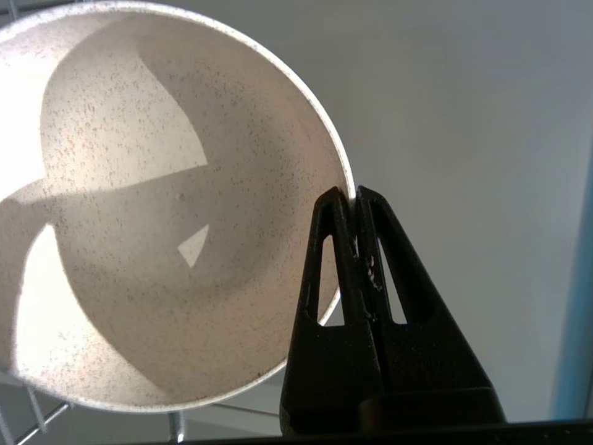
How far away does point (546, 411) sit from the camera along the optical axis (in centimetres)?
24.8

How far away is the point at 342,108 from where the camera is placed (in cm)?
21.5

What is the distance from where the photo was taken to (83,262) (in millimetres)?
179

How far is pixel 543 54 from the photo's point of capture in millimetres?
176

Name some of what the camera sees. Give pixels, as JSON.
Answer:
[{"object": "off-white bowl", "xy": [132, 211]}]
